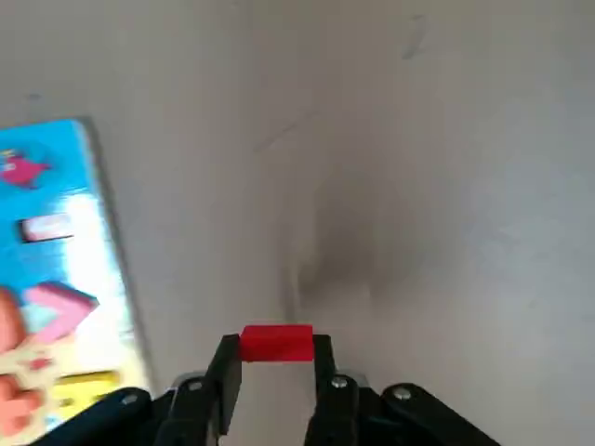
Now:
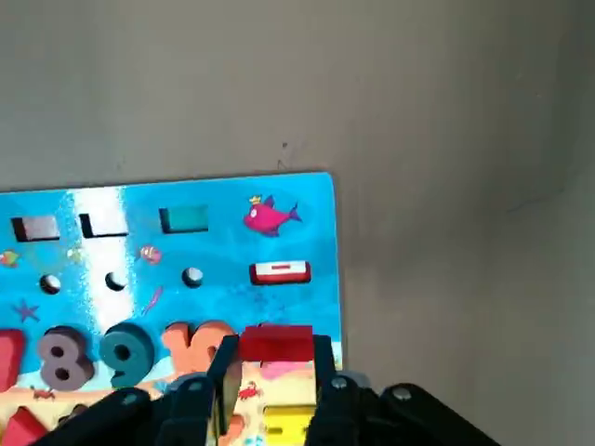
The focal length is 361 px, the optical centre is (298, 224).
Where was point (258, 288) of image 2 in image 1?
[27, 246]
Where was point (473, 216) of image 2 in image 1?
[229, 155]
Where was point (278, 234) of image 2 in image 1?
[37, 187]
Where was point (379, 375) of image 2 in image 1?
[170, 335]
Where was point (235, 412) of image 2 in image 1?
[27, 385]
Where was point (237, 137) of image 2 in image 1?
out of view
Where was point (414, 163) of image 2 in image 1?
[159, 104]
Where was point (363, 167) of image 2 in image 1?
[111, 113]
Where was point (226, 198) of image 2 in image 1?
out of view
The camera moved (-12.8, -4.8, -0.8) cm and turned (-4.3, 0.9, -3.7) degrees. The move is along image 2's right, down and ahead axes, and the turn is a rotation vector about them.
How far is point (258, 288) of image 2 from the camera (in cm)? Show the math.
In image 1: (27, 246)
Lens distortion: small
Corrected for the turn = (27, 246) rotated by (4.3, -0.9, 3.7) degrees = (18, 201)
Shift in x = 18 − 258 = -240 px
Pixels from centre = 18 − 298 = -280 px
Depth = (focal length × move right − pixels from centre × move ahead) / shift = (361 × (-12.8) − (-280) × (-0.8)) / (-240) = (-4620.8 − 224) / (-240) = -4844.8 / (-240) = 20.2 cm
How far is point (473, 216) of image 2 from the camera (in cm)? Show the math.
In image 1: (229, 155)
Lens distortion: small
Corrected for the turn = (229, 155) rotated by (4.3, -0.9, 3.7) degrees = (227, 122)
Shift in x = 227 − 473 = -246 px
Pixels from centre = 227 − 298 = -71 px
Depth = (focal length × move right − pixels from centre × move ahead) / shift = (361 × (-12.8) − (-71) × (-0.8)) / (-246) = (-4620.8 − 56.8) / (-246) = -4677.6 / (-246) = 19.0 cm
